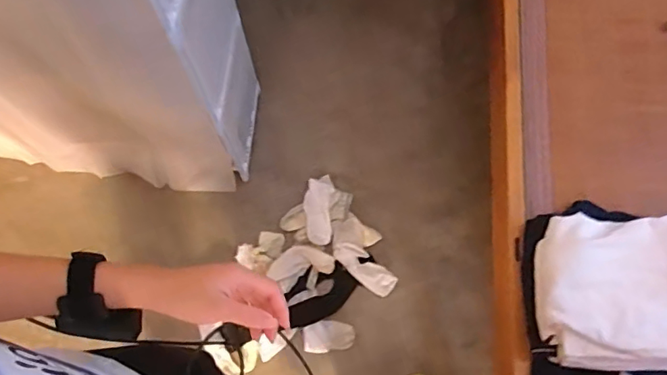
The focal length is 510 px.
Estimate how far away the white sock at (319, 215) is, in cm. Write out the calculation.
Endpoints: (323, 175), (315, 245)
True span ≈ 18.2 cm
Apparent span = √((323 - 315)² + (245 - 175)²) = 70 px
Distance = focal length × true span / apparent span = 510 × 18.2 / 70 = 132.6 cm
